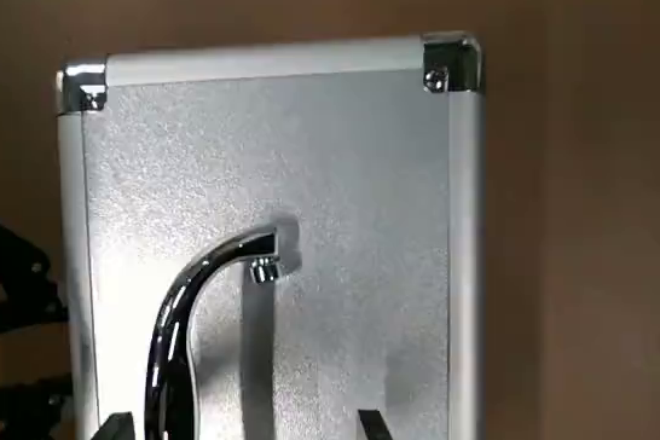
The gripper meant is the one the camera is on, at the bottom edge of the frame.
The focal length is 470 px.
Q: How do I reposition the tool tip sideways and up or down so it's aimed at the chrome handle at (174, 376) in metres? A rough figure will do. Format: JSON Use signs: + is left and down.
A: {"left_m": 0.02, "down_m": -0.02}
